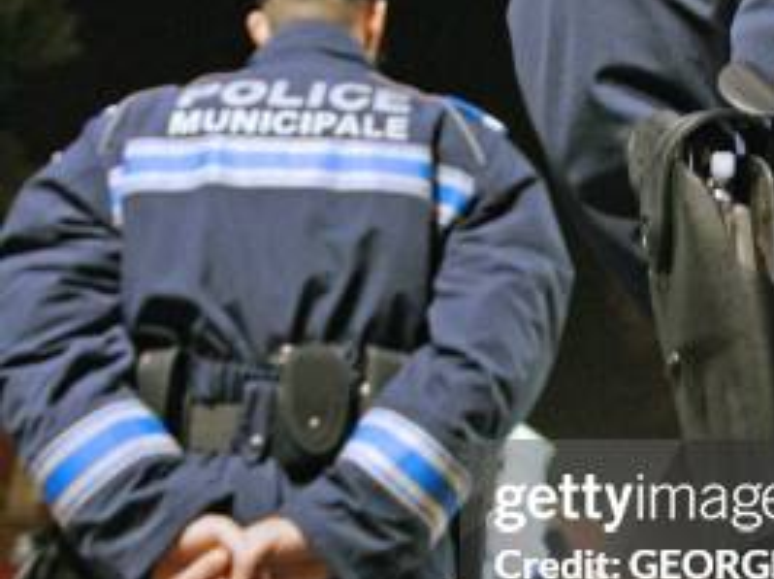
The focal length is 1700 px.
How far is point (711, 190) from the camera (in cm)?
160.0
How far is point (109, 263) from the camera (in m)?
2.699
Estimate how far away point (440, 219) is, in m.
2.711
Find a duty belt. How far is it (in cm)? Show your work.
Location: (266, 400)
Opposite edges: (144, 397), (373, 397)
Size in the image = 373 - 144 = 229 px
Physical size ≈ 34.2 cm
Depth = focal length * physical size / size in the image = 1700 * 34.2 / 229 = 253.9 cm
